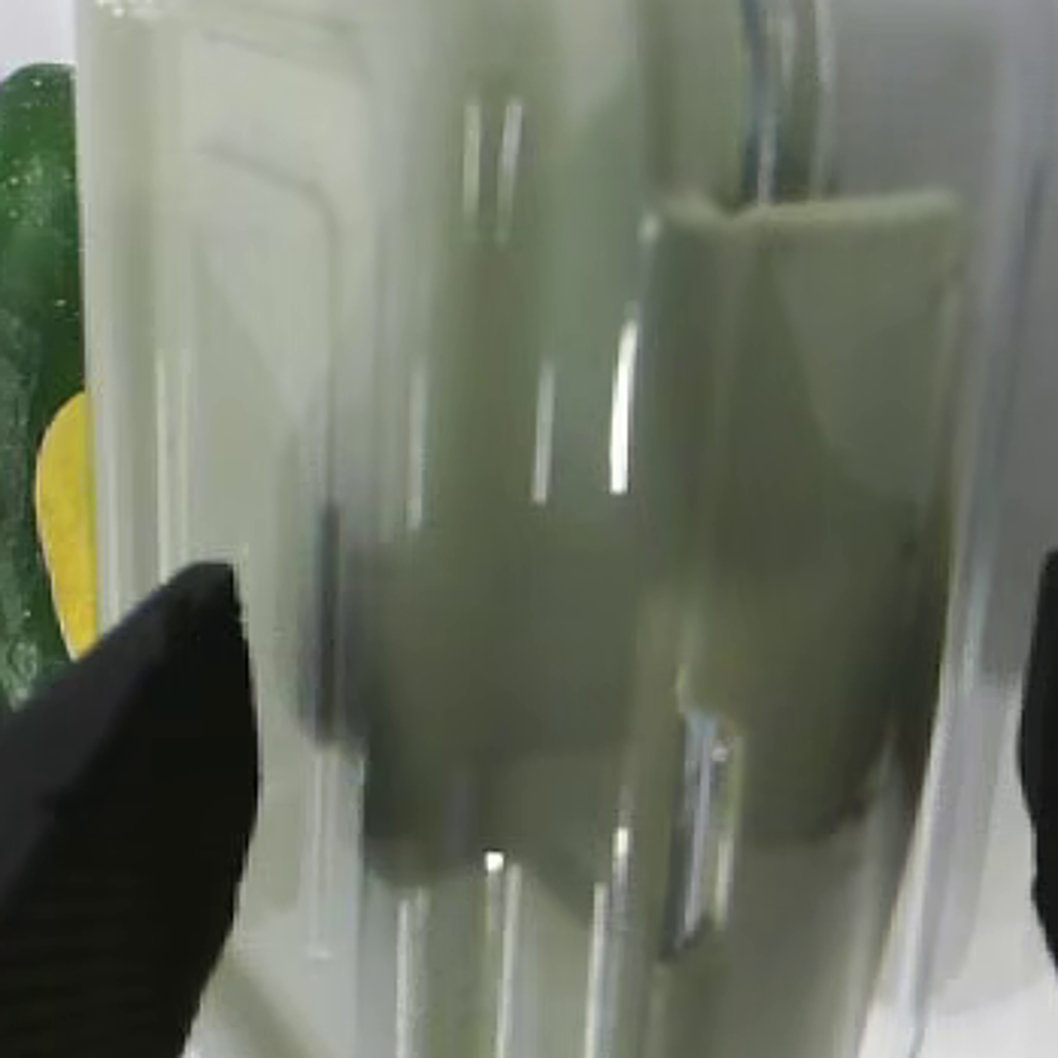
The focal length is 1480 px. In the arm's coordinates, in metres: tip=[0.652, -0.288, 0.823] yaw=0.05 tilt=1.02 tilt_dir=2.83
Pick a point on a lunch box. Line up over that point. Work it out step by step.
Lunch box: at (547, 425)
Going straight down, the gripper lands at: (629, 654)
Offset right in the picture ≈ 0.019 m (measured in the arm's xy plane; from this camera angle, the point appears left of the landing spot)
Offset up in the picture ≈ 0.024 m
Picture right, in the arm's axes = (cos(yaw), sin(yaw)) = (cos(0.05), sin(0.05)) = (0.999, 0.050)
Picture up, in the arm's axes = (-sin(yaw), cos(yaw)) = (-0.050, 0.999)
Move = offset right · picture right + offset up · picture up = 0.019 · (0.999, 0.050) + 0.024 · (-0.050, 0.999) = (0.018, 0.025) m
Goal = tip + move = (0.652, -0.288) + (0.018, 0.025) = (0.670, -0.263) m
Length of the move = √(0.018² + 0.025²) = 0.031 m
Lined up before moving (within 0.02 m)? 0.031 ≥ 0.02, so no
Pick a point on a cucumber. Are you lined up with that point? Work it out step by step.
Cucumber: at (10, 368)
Going straight down, the gripper lands at: (629, 654)
Offset right in the picture ≈ -0.222 m
Offset up in the picture ≈ -0.002 m
Picture right, in the arm's axes = (cos(yaw), sin(yaw)) = (cos(0.05), sin(0.05)) = (0.999, 0.050)
Picture up, in the arm's axes = (-sin(yaw), cos(yaw)) = (-0.050, 0.999)
Move = offset right · picture right + offset up · picture up = -0.222 · (0.999, 0.050) + (-0.002) · (-0.050, 0.999) = (-0.222, -0.013) m
Goal = tip + move = (0.652, -0.288) + (-0.222, -0.013) = (0.430, -0.301) m
Length of the move = √((-0.222)² + (-0.013)²) = 0.222 m
Lined up (within 0.02 m)? 0.222 ≥ 0.02, so no
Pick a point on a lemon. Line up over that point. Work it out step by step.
Lemon: at (62, 522)
Going straight down, the gripper lands at: (629, 654)
Offset right in the picture ≈ -0.161 m
Offset up in the picture ≈ -0.020 m (measured in the arm's xy plane; from this camera angle, the point appears above the landing spot)
Picture right, in the arm's axes = (cos(yaw), sin(yaw)) = (cos(0.05), sin(0.05)) = (0.999, 0.050)
Picture up, in the arm's axes = (-sin(yaw), cos(yaw)) = (-0.050, 0.999)
Move = offset right · picture right + offset up · picture up = -0.161 · (0.999, 0.050) + (-0.020) · (-0.050, 0.999) = (-0.160, -0.028) m
Goal = tip + move = (0.652, -0.288) + (-0.160, -0.028) = (0.492, -0.316) m
Length of the move = √((-0.160)² + (-0.028)²) = 0.162 m
Lined up before moving (within 0.02 m)? 0.162 ≥ 0.02, so no
